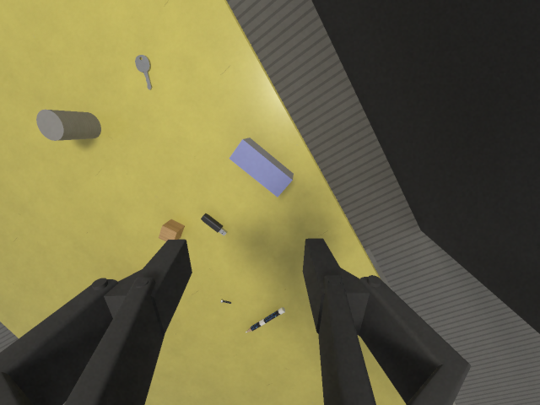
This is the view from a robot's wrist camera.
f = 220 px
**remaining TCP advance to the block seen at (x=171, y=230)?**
225 millimeters

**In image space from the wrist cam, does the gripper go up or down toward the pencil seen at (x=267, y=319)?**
down

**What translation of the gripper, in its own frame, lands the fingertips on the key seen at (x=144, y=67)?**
left: 162 millimeters, up: 120 millimeters and forward: 274 millimeters

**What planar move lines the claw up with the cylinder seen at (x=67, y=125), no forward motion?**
left: 264 millimeters and up: 46 millimeters

